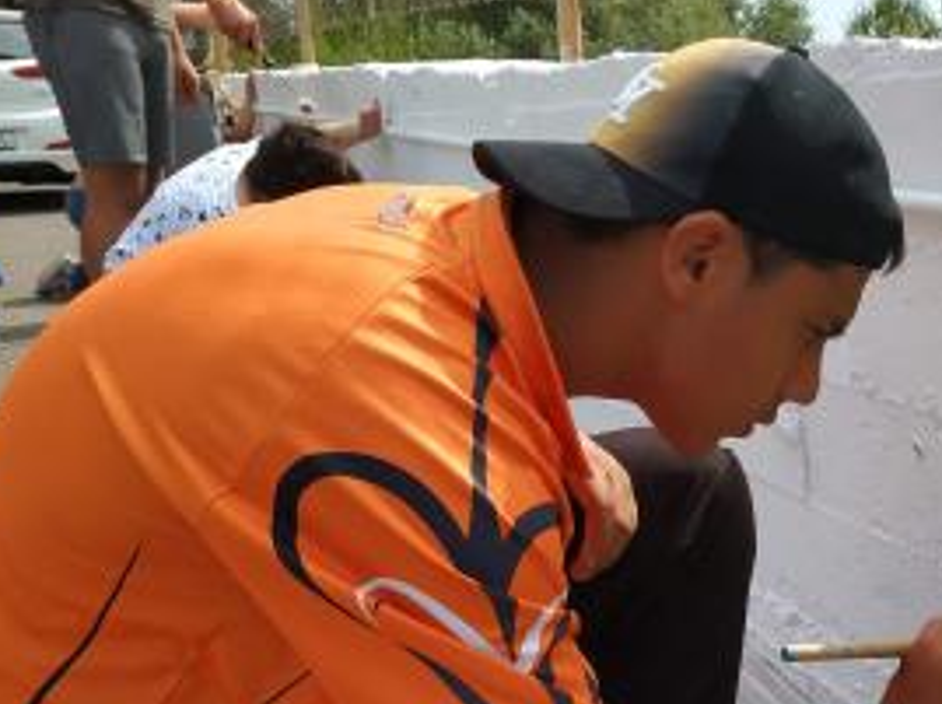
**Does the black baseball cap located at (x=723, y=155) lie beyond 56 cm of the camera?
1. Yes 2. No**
1. Yes

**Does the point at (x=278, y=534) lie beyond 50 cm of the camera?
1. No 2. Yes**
2. Yes

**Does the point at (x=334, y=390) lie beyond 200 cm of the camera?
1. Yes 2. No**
2. No

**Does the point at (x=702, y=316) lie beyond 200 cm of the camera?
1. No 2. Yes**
1. No

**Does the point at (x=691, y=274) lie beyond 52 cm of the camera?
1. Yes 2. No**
1. Yes

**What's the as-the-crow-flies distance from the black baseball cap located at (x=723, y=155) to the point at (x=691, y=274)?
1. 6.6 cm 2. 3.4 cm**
1. 6.6 cm

